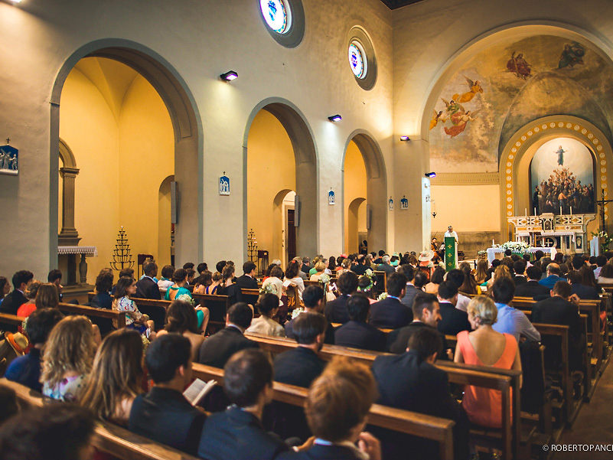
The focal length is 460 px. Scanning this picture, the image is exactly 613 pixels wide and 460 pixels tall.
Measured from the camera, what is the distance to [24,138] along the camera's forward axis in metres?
6.21

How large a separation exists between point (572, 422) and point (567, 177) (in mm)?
18997

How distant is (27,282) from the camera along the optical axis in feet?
16.6

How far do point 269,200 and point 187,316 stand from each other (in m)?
11.9

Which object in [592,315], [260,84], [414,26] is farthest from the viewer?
[414,26]

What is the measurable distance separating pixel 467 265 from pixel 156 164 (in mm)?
8656

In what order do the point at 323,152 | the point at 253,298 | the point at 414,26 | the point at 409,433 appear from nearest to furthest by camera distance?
the point at 409,433 → the point at 253,298 → the point at 323,152 → the point at 414,26

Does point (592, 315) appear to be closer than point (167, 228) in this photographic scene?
Yes

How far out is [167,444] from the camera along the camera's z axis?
1816 millimetres

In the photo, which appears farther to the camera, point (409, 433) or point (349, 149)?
point (349, 149)

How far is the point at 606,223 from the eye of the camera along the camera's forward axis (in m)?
17.6

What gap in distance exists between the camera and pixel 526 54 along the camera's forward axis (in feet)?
57.0

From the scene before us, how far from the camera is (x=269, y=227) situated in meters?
15.1

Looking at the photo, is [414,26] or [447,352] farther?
[414,26]

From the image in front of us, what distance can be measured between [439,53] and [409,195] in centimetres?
449

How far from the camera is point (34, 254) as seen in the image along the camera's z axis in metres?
6.31

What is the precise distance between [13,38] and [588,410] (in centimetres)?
777

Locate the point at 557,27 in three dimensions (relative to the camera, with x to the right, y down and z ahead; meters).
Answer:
(6.94, -5.59, 12.49)

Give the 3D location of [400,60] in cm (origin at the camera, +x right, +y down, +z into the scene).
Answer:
(309, -556, 1498)

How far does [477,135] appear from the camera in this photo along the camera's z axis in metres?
19.5

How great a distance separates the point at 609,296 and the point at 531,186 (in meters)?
15.7

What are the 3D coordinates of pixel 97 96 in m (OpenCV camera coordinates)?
(-5.17, -3.32, 11.52)

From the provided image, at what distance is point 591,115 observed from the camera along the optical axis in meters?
18.0
